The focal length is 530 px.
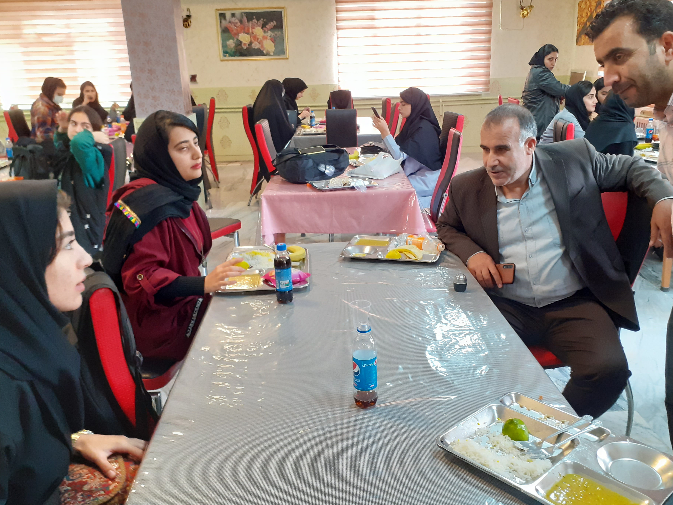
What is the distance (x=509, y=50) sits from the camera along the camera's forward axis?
26.1ft

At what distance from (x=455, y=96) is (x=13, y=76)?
6.66 meters

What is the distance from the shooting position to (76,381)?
1049 millimetres

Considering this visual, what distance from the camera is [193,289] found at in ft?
5.82

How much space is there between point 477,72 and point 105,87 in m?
5.63

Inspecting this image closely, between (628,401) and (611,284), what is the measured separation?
17.0 inches

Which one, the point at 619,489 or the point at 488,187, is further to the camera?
the point at 488,187

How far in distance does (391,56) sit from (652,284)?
5889 mm

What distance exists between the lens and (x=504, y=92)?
8.14 meters

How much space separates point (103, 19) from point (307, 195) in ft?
21.7

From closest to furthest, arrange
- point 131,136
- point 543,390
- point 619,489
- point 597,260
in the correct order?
point 619,489 < point 543,390 < point 597,260 < point 131,136

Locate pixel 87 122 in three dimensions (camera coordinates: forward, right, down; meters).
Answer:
(3.60, -1.66, -0.86)

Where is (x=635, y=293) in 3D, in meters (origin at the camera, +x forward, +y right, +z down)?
(3.12, 1.79, 0.24)

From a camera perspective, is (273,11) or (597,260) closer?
(597,260)

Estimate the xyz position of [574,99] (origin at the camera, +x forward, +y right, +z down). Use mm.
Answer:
(4391, 1983, -1273)

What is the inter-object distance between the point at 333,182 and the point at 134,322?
1.57 metres

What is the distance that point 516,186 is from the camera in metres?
1.93

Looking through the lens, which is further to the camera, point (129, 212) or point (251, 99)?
point (251, 99)

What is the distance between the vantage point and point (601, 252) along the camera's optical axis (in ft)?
5.89

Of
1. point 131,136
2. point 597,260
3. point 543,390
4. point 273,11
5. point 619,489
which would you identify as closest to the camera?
point 619,489

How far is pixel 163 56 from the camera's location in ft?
14.3

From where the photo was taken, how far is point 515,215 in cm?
190

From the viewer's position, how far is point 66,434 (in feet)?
3.37
